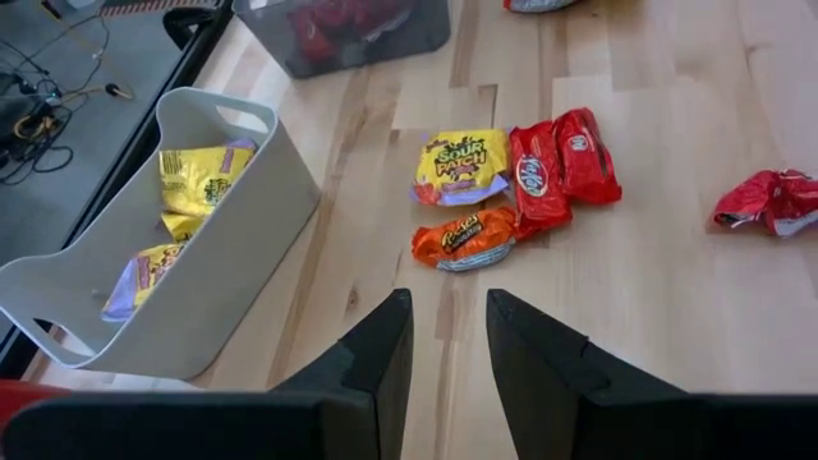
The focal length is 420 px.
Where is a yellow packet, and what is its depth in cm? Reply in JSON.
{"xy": [464, 155], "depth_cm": 30.4}
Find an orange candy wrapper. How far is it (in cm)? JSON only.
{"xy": [458, 247], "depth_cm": 26.5}
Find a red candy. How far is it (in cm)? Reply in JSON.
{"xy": [543, 210], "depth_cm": 26.4}
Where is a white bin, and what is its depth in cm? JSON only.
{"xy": [169, 340], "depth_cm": 25.0}
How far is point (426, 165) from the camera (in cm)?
31.4
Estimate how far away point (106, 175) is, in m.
0.407
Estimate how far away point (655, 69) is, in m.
0.309
